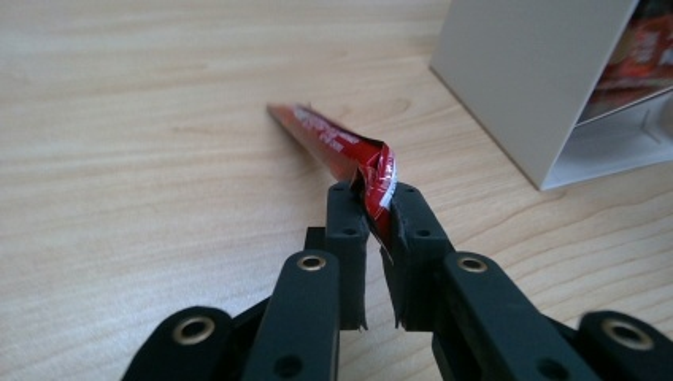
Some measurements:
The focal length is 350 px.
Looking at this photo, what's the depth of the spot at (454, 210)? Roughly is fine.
about 17 centimetres
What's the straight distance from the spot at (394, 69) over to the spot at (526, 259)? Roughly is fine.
about 16 centimetres
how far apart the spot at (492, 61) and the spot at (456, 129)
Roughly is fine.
about 4 centimetres
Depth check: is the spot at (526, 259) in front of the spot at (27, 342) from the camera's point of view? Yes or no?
no
